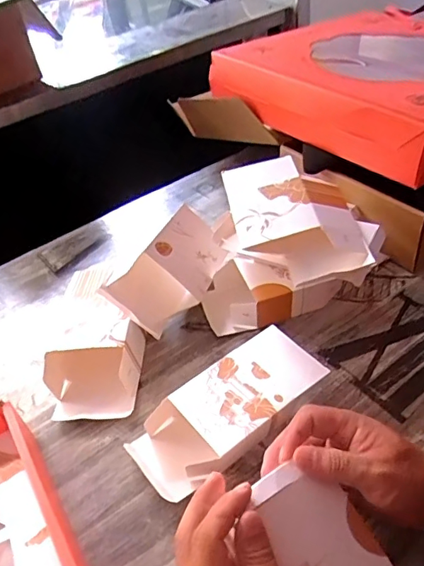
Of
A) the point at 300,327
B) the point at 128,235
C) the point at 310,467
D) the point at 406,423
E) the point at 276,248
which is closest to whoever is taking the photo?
the point at 310,467

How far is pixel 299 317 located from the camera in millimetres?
581

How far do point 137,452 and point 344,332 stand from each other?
26.3 centimetres

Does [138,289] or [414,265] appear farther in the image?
[414,265]

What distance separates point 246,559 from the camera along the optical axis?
11.33 inches

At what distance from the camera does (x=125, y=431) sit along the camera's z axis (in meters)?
0.496

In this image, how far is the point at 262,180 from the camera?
569mm

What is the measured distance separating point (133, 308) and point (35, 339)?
144mm

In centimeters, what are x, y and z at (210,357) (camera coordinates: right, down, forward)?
(-0.1, 8.6, 55.2)

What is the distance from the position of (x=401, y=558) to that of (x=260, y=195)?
1.256ft

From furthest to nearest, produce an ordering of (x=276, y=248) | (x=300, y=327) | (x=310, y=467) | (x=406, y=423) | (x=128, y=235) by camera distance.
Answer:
(x=128, y=235) > (x=300, y=327) > (x=276, y=248) > (x=406, y=423) > (x=310, y=467)

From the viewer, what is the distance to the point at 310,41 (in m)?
0.765

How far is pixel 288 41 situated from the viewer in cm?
76.1

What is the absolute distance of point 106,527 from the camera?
1.393 ft

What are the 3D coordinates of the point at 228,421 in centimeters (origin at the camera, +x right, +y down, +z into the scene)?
(1.5, 12.5, 42.7)

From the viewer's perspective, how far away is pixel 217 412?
0.438m

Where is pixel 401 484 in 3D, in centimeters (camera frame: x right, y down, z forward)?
(13.3, 14.2, 32.0)

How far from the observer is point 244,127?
0.754m

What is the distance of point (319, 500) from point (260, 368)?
0.154 meters

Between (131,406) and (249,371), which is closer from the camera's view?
(249,371)

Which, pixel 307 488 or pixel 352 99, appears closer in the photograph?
pixel 307 488

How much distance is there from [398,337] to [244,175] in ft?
0.839

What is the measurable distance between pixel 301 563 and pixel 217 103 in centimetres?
63.7
